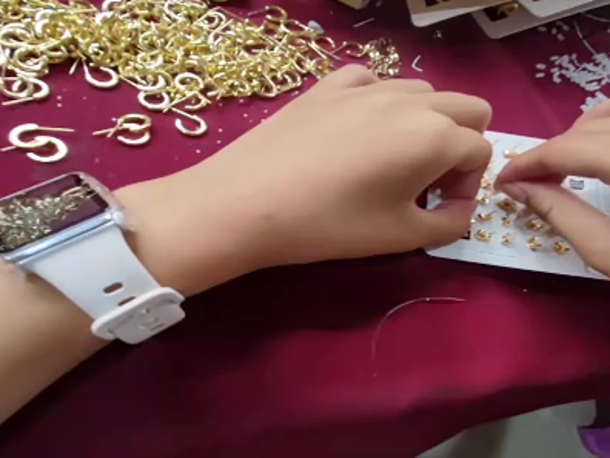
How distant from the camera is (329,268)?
0.173 m

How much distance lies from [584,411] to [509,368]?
1063 mm

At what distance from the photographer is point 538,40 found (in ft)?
0.891

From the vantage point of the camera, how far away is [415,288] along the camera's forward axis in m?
0.178

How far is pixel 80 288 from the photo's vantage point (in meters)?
0.102

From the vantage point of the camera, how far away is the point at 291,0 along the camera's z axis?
235 mm

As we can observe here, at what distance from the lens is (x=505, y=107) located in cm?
24.2

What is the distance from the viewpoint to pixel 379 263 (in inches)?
7.03

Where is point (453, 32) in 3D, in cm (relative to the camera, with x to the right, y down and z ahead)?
(7.5, -13.1, 25.0)

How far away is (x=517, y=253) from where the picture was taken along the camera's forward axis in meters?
0.188

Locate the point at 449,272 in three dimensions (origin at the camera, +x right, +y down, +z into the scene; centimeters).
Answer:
(5.6, 2.3, 18.5)

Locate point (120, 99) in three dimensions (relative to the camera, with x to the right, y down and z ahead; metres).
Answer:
(-0.068, -0.063, 0.186)

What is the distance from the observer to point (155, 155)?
0.180 meters
